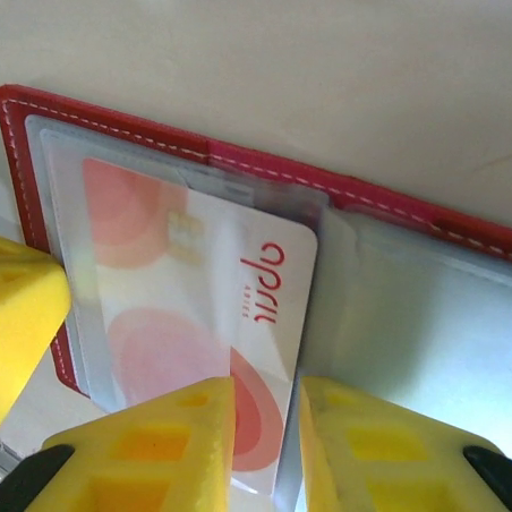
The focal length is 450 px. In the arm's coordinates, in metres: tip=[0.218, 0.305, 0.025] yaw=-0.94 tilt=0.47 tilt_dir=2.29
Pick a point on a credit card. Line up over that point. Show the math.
Credit card: pixel (208, 297)
Where the gripper would land: (281, 378)
Error right in the image: about -0.018 m
Error up in the image: about 0.016 m
Image right, in the arm's axes = (cos(yaw), sin(yaw)) = (cos(-0.94), sin(-0.94)) = (0.590, -0.808)
Image up, in the arm's axes = (-sin(yaw), cos(yaw)) = (0.808, 0.590)
Move = error right * image right + error up * image up = -0.018 * (0.590, -0.808) + 0.016 * (0.808, 0.590) = (0.002, 0.024) m
Target = tip + move = (0.218, 0.305) + (0.002, 0.024) = (0.220, 0.329) m
Length of the move = sqrt(0.002^2 + 0.024^2) = 0.024 m
Lined up to begin with (within 0.02 m)? 0.024 >= 0.02, so no
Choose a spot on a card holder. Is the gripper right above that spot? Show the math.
Card holder: pixel (242, 167)
Where the gripper would land: (281, 378)
Error right in the image: about -0.011 m
Error up in the image: about 0.046 m
Image right, in the arm's axes = (cos(yaw), sin(yaw)) = (cos(-0.94), sin(-0.94)) = (0.590, -0.808)
Image up, in the arm's axes = (-sin(yaw), cos(yaw)) = (0.808, 0.590)
Move = error right * image right + error up * image up = -0.011 * (0.590, -0.808) + 0.046 * (0.808, 0.590) = (0.031, 0.036) m
Target = tip + move = (0.218, 0.305) + (0.031, 0.036) = (0.249, 0.341) m
Length of the move = sqrt(0.031^2 + 0.036^2) = 0.048 m
Lined up (within 0.02 m)? 0.048 >= 0.02, so no
